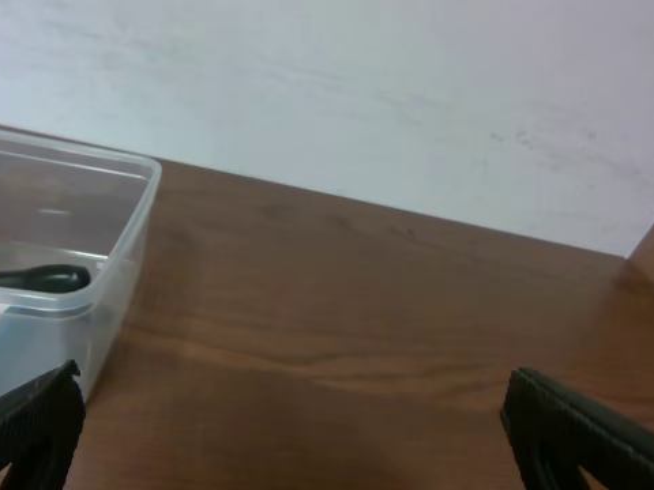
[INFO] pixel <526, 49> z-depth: 21.6 inches
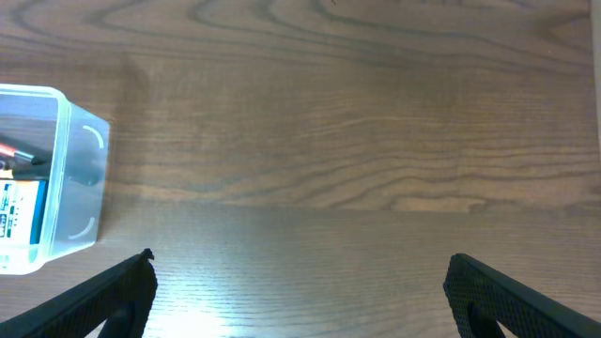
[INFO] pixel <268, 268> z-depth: 15.1 inches
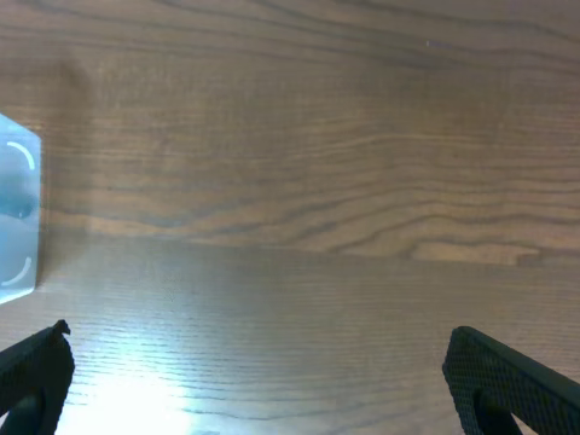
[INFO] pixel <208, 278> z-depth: 15.1 inches
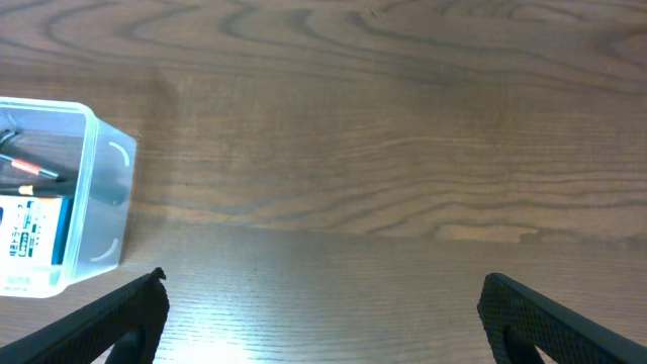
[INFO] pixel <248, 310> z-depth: 15.1 inches
